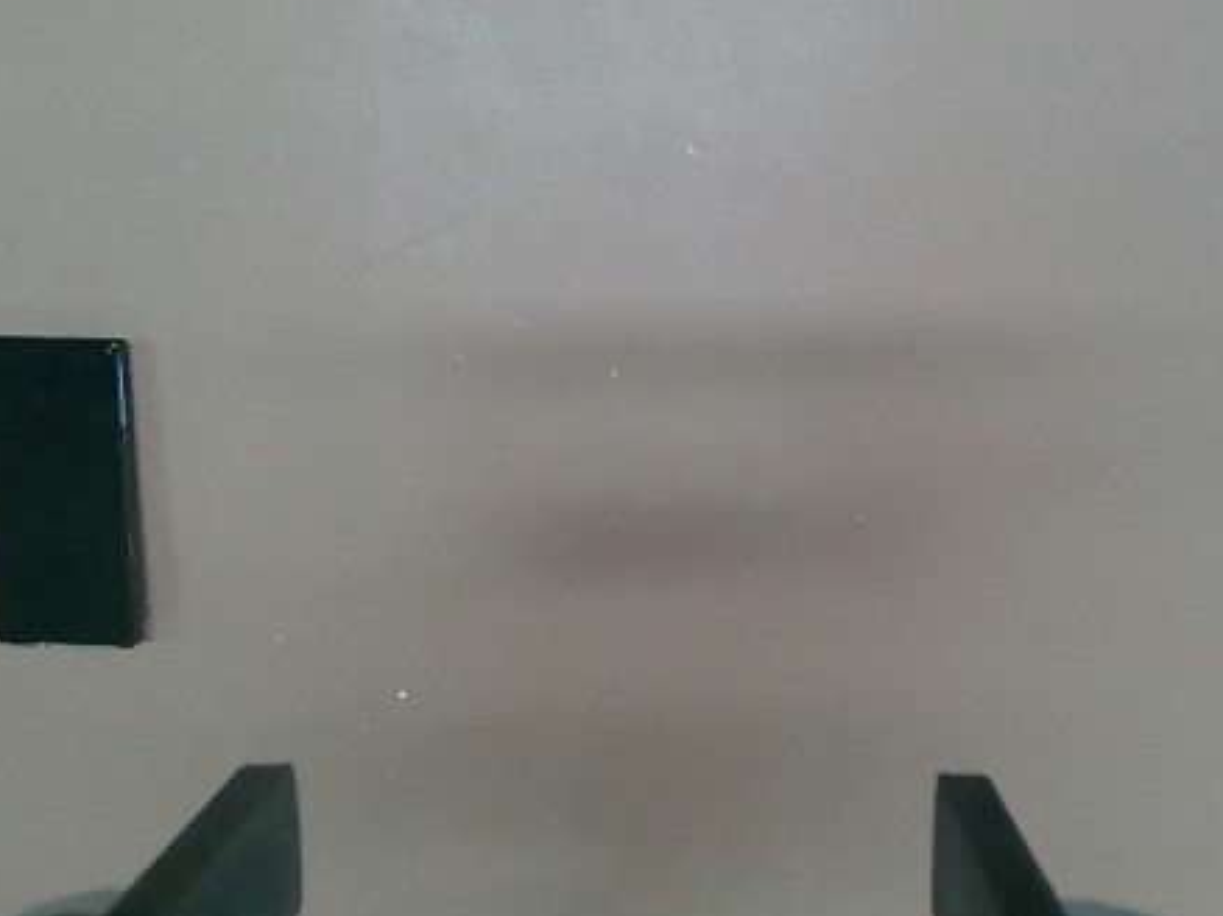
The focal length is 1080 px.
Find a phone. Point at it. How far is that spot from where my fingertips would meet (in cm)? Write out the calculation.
Where the fingertips would meet: at (628, 797), depth ≈ 16.4 cm
Phone: at (51, 397), depth ≈ 52.7 cm
Ahead = object depth - fingertip depth = 52.7 - 16.4 = 36.3 cm
Right of the fingertips ≈ -30.7 cm
Down from the fingertips ≈ -6.3 cm
Distance = sqrt(ahead^2 + right^2 + down^2) = sqrt(36.3^2 + (-30.7)^2 + (-6.3)^2) = 48.0 cm
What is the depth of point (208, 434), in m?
0.537
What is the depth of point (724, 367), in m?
0.537
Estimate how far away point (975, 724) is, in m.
0.579
